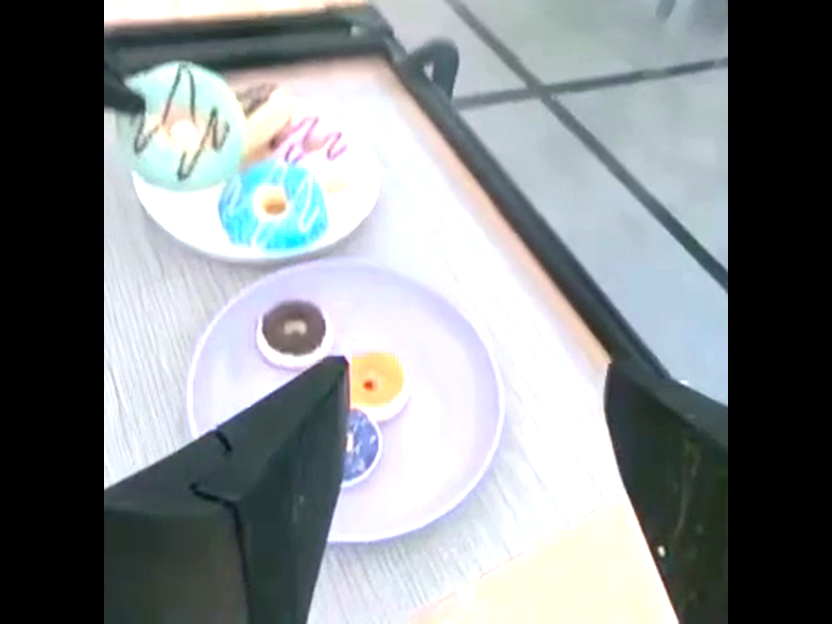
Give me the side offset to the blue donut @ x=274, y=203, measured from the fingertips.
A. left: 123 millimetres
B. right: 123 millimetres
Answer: A
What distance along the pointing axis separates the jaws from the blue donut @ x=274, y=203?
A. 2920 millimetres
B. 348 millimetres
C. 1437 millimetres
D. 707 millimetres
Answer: B
